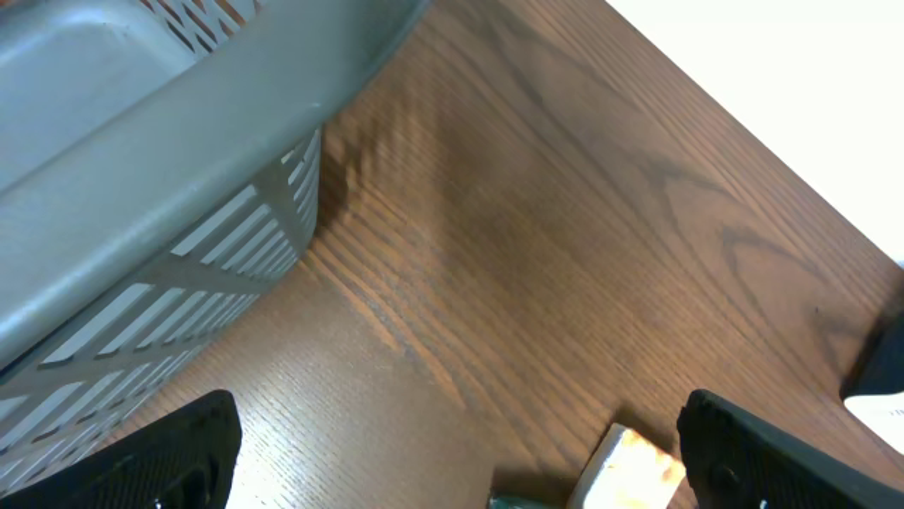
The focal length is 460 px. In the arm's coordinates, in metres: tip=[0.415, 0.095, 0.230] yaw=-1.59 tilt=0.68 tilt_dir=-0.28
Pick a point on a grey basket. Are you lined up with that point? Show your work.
Grey basket: at (161, 157)
Spot straight below the gripper: (384, 367)
Offset right in the picture ≈ -0.054 m
Offset up in the picture ≈ 0.046 m
Picture right, in the arm's axes = (cos(yaw), sin(yaw)) = (cos(-1.59), sin(-1.59)) = (-0.019, -1.000)
Picture up, in the arm's axes = (-sin(yaw), cos(yaw)) = (1.000, -0.019)
Move = offset right × picture right + offset up × picture up = -0.054 × (-0.019, -1.000) + 0.046 × (1.000, -0.019) = (0.047, 0.053) m
Target = tip + move = (0.415, 0.095) + (0.047, 0.053) = (0.462, 0.148) m
Distance to move = √(0.047² + 0.053²) = 0.071 m
Lined up (within 0.02 m)? 0.071 ≥ 0.02, so no
